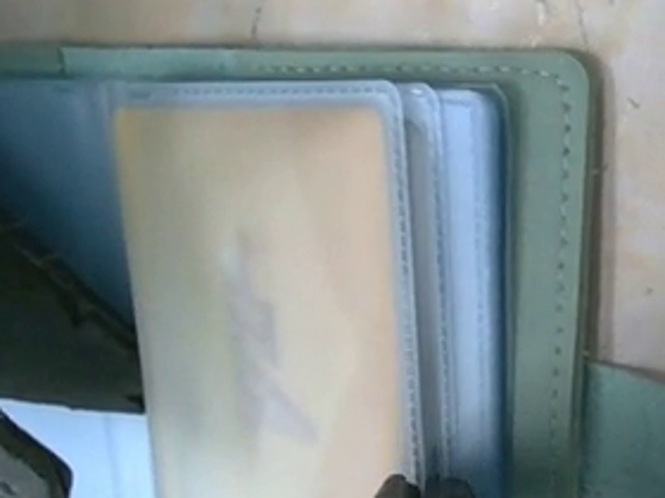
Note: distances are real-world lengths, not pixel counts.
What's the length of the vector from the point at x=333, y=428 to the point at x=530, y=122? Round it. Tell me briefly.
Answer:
6 cm
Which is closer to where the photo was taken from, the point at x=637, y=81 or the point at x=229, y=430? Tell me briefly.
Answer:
The point at x=637, y=81 is closer to the camera.
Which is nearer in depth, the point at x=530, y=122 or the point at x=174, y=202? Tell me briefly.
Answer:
I'd say the point at x=530, y=122.
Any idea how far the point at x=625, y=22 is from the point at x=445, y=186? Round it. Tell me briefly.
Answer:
It comes to 3 cm.
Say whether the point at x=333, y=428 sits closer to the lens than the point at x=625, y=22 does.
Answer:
Nope
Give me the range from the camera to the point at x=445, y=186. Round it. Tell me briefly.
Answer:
About 14 cm.
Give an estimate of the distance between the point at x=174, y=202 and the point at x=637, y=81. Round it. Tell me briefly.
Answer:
8 cm
